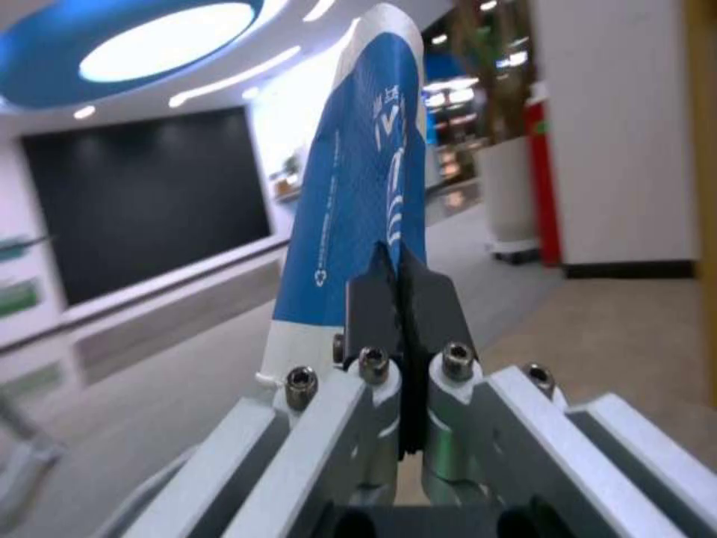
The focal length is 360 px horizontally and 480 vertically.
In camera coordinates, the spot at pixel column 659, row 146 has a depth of 51.7 inches.
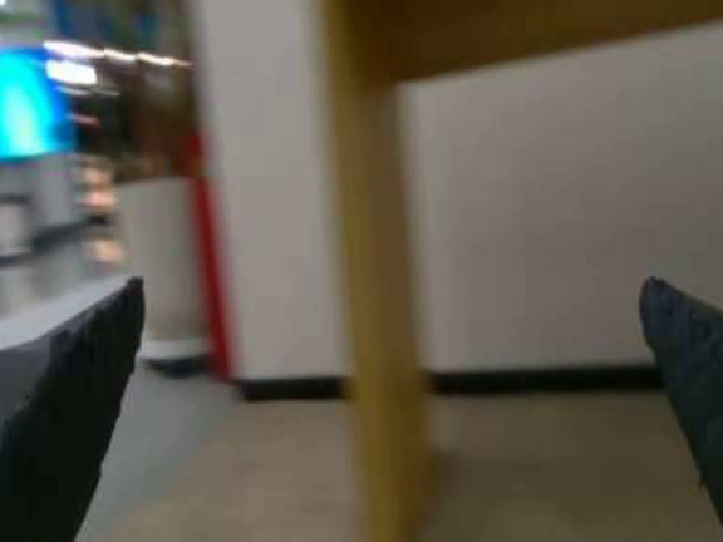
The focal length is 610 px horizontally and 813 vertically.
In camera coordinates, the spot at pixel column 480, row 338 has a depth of 62.2 inches.
